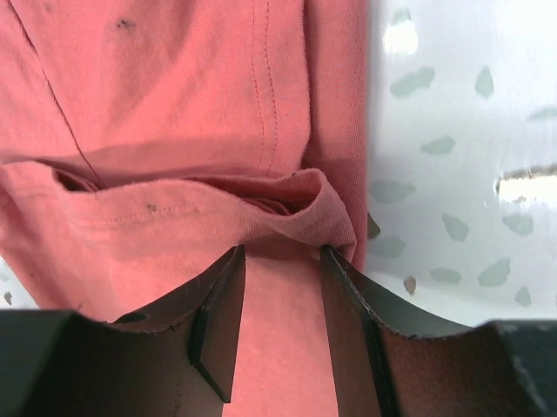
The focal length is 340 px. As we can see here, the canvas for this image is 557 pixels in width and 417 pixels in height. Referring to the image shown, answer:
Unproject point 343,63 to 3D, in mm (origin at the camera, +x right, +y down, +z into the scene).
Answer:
(19, -51, 115)

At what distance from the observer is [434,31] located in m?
0.104

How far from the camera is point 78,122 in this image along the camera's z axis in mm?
172

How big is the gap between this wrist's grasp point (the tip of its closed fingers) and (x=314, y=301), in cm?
3.2

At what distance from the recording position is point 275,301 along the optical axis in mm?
171

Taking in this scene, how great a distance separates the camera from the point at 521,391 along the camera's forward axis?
0.030 m

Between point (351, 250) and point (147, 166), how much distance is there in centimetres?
10.5

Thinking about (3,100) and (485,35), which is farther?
(3,100)

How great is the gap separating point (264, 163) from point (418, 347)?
10.6 cm

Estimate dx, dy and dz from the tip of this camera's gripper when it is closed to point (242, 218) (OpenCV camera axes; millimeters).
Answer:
(-17, -16, 1)

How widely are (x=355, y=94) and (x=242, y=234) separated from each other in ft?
0.253

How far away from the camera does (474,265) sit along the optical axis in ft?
0.425

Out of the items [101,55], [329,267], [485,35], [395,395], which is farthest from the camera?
[101,55]

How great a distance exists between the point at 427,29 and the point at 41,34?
17.0cm

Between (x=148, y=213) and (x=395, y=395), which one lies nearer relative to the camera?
(x=395, y=395)

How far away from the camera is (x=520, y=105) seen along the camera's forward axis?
0.339 feet

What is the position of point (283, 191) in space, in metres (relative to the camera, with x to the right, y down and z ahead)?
(-0.001, -0.009, 0.138)

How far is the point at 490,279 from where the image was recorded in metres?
0.129

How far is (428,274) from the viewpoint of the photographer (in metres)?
0.138

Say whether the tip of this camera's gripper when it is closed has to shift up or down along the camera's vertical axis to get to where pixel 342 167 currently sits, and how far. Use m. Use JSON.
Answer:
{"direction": "up", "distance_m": 0.036}

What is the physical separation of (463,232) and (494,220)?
0.011 meters

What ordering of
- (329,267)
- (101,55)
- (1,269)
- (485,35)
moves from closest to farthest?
(485,35)
(329,267)
(101,55)
(1,269)

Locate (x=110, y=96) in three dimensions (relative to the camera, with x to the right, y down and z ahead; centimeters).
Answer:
(-8.0, -5.4, 15.5)

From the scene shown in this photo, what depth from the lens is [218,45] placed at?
0.128 metres

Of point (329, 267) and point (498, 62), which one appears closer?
point (498, 62)

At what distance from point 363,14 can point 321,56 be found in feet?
0.059

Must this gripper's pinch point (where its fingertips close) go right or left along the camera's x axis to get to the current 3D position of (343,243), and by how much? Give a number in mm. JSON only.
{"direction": "right", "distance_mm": 25}
